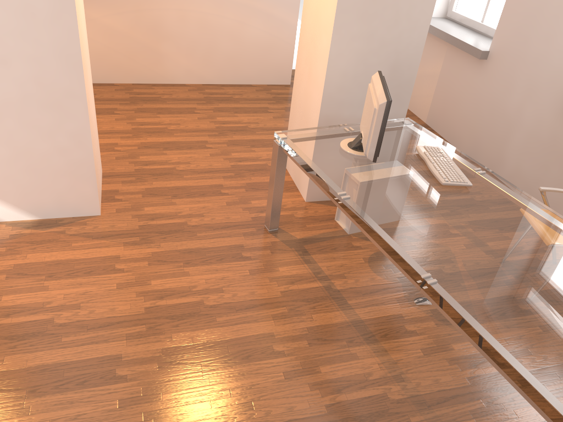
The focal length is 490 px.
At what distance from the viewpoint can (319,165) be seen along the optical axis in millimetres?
2799

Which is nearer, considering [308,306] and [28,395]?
[28,395]

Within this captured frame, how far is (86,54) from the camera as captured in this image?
10.3ft

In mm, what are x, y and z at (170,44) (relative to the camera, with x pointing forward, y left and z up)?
(5469, 1249, 1872)

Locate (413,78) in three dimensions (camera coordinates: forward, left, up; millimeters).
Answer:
(3507, -951, 951)

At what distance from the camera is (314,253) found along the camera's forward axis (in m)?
3.33

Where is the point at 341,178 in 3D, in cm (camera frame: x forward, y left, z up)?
(270, -33, 18)

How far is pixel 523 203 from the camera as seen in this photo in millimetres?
2682

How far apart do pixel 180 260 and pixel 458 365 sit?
1758mm

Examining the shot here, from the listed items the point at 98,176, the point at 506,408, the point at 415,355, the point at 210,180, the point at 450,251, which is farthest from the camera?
the point at 210,180

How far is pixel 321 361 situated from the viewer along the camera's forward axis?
101 inches

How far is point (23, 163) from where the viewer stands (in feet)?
10.1

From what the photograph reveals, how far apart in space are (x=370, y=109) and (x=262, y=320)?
1354mm

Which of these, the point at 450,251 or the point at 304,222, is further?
the point at 304,222

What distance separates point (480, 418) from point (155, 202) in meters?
2.53

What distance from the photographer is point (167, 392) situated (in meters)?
2.32

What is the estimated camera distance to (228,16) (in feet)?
18.0

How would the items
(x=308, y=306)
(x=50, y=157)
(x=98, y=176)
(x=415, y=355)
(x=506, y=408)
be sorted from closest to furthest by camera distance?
1. (x=506, y=408)
2. (x=415, y=355)
3. (x=308, y=306)
4. (x=50, y=157)
5. (x=98, y=176)

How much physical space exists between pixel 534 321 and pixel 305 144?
1.62 meters

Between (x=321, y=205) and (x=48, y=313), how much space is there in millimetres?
2073

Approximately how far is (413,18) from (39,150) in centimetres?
257

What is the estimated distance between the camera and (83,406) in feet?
7.27
